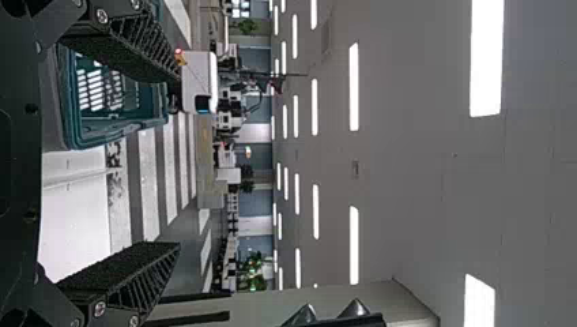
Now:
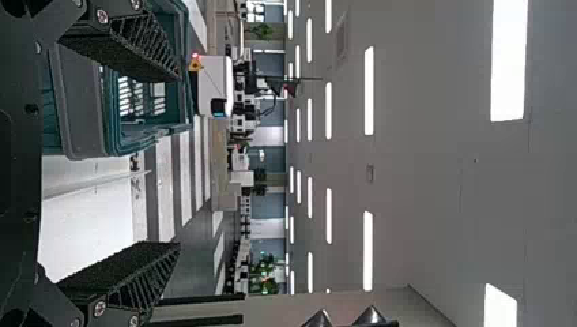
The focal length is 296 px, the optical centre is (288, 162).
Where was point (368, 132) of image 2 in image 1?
[353, 128]
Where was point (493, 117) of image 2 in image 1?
[472, 113]
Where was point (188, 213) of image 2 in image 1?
[173, 211]
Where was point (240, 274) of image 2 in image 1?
[228, 272]
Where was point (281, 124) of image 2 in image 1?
[267, 121]
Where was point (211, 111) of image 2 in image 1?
[196, 107]
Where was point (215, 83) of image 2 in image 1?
[200, 79]
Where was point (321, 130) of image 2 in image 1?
[308, 126]
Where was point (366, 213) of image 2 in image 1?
[352, 208]
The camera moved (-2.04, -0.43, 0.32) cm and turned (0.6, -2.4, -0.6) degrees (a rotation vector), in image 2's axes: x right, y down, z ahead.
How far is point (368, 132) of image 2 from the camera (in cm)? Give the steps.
Match in image 1: (353, 128)
Lens distortion: small
Without the rotation = (353, 128) rotated by (-0.6, 2.4, 0.6) degrees = (366, 132)
Parallax in x = 366 − 368 = -2 px, too small to triangulate
Estimated depth ≈ 440.5 cm
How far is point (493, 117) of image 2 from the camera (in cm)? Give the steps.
Match in image 1: (472, 113)
Lens distortion: small
Without the rotation = (472, 113) rotated by (-0.6, 2.4, 0.6) degrees = (490, 117)
Parallax in x = 490 − 493 = -3 px, too small to triangulate
Estimated depth ≈ 206.3 cm
